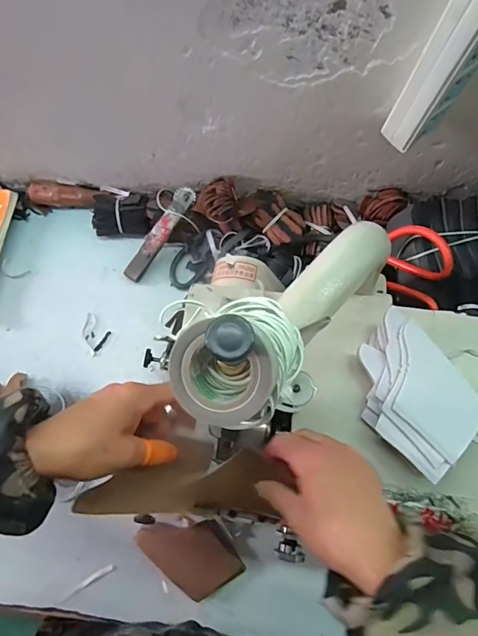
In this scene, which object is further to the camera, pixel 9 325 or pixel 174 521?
pixel 9 325

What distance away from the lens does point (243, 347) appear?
0.20 meters

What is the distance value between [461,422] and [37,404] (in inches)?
13.78

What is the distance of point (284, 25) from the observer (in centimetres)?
37.8

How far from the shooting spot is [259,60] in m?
0.41

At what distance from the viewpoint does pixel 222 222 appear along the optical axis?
59.5 centimetres

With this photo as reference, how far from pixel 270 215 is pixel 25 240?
359 mm

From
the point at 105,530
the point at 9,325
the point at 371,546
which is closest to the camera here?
the point at 371,546

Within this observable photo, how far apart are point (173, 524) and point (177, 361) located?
0.36 metres

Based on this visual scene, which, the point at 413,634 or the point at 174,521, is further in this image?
the point at 174,521

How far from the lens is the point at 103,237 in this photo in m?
0.64

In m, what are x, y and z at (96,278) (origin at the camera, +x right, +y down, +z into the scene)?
(-0.205, -0.056, 0.624)

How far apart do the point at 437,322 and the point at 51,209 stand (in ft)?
1.84

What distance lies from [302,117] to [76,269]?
37.3 cm

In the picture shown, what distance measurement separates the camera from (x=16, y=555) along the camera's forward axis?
488mm

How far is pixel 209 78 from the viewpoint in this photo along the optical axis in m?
0.44

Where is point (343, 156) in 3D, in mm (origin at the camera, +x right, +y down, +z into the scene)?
(127, -196, 527)

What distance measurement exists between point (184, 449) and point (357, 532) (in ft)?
0.56

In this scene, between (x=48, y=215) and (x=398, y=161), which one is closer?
(x=398, y=161)

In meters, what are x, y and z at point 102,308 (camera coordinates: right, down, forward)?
(-0.190, -0.013, 0.604)

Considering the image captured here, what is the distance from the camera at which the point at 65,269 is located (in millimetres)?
629

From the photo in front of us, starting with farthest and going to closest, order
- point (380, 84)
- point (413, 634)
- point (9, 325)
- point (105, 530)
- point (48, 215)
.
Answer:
point (48, 215) > point (9, 325) > point (105, 530) > point (380, 84) > point (413, 634)

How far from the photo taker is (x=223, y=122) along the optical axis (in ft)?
1.62
